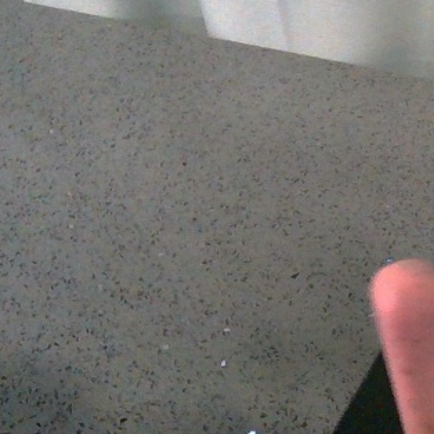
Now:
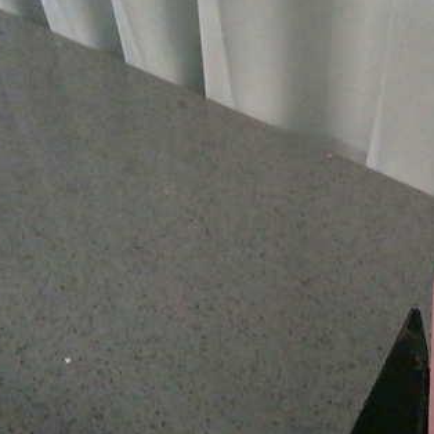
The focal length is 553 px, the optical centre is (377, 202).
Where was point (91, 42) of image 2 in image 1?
out of view
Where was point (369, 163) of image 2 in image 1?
out of view
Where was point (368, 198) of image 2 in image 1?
[13, 37]
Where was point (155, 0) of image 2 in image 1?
out of view
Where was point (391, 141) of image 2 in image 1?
out of view
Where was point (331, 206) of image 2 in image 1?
out of view
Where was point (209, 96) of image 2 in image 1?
out of view
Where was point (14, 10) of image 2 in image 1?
out of view
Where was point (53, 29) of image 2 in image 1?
out of view
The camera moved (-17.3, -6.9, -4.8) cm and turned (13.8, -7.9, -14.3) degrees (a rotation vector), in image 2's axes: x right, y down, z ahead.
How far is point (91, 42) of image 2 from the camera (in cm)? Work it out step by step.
Same point in image 1: out of view, so can't triangulate
Depth by eye ≈ 65.2 cm
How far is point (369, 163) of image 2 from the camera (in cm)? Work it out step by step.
Same point in image 1: out of view, so can't triangulate
Depth by eye ≈ 53.9 cm
